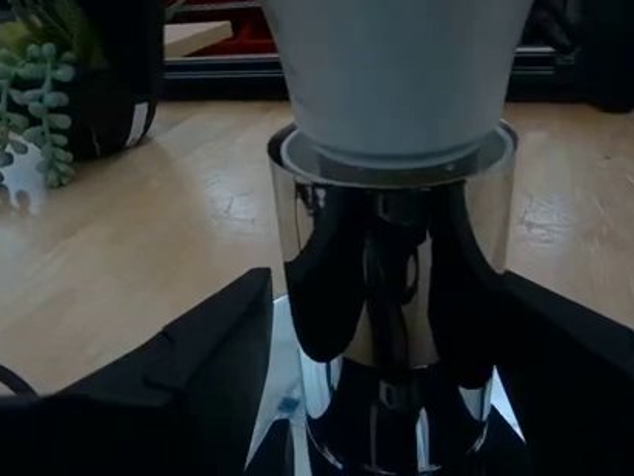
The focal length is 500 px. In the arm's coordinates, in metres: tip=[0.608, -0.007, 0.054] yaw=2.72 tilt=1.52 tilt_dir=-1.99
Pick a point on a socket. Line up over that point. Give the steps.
Socket: pixel (391, 291)
Spot straight below the gripper: (380, 424)
Error right in the picture ≈ 0.000 m
Error up in the picture ≈ -0.025 m (measured in the arm's xy plane; from this camera angle, the point appears above the landing spot)
Picture right, in the arm's axes = (cos(yaw), sin(yaw)) = (cos(2.72), sin(2.72)) = (-0.912, 0.409)
Picture up, in the arm's axes = (-sin(yaw), cos(yaw)) = (-0.409, -0.912)
Move = error right × picture right + error up × picture up = 0.000 × (-0.912, 0.409) + (-0.025) × (-0.409, -0.912) = (0.010, 0.023) m
Target = tip + move = (0.608, -0.007) + (0.010, 0.023) = (0.618, 0.016) m
Length of the move = √(0.010² + 0.023²) = 0.025 m
Lined up to begin with (within 0.02 m)? 0.025 ≥ 0.02, so no
